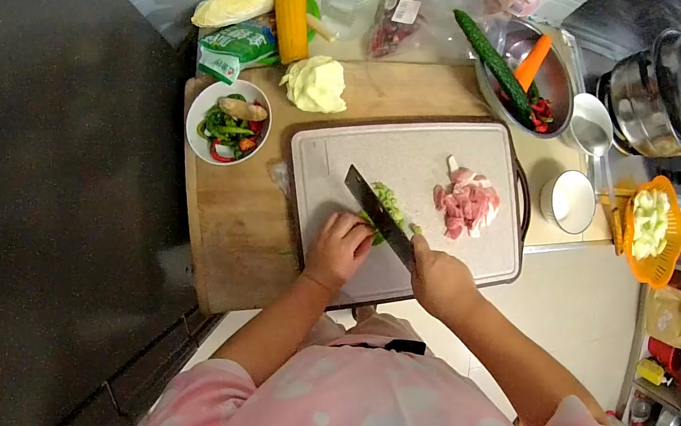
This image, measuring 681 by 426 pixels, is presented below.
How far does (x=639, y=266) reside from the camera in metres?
0.59

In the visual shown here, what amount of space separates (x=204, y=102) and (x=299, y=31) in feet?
0.63

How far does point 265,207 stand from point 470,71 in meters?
0.45

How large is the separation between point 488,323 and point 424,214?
0.799 ft

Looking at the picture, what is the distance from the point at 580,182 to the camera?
23.92 inches

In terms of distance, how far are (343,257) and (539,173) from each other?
0.46 meters

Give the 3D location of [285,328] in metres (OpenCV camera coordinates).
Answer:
(-0.071, 0.146, 0.422)

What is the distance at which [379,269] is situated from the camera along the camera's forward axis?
55.4 centimetres

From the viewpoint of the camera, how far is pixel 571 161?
0.65m

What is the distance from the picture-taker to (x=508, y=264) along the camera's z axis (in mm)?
582

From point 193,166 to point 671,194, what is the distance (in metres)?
1.12

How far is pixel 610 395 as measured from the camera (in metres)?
1.48

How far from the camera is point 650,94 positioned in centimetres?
42.9

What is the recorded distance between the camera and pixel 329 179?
1.839ft

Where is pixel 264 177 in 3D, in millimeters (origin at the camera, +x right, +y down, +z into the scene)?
(-126, -61, 572)

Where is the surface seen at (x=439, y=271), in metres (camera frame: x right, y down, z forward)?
(0.119, 0.069, 0.405)

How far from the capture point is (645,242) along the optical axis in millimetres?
607
